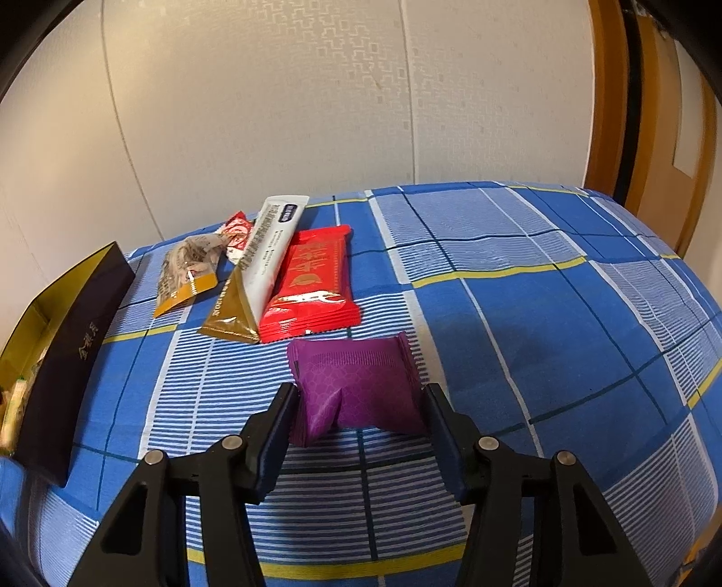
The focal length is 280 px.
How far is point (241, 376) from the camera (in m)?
0.146
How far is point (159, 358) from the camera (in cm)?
16.1
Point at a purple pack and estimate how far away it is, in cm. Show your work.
Location: (361, 384)
Edge pixels: (299, 393), (420, 381)
Apparent size = sqrt((420 - 299)**2 + (393 - 381)**2) = 122 px
True size ~ 5.1 cm
Distance = focal length * true size / apparent size = 280 * 5.1 / 122 = 11.7 cm
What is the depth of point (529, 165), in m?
0.338
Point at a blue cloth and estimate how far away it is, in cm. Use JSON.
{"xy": [542, 316], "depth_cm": 14.8}
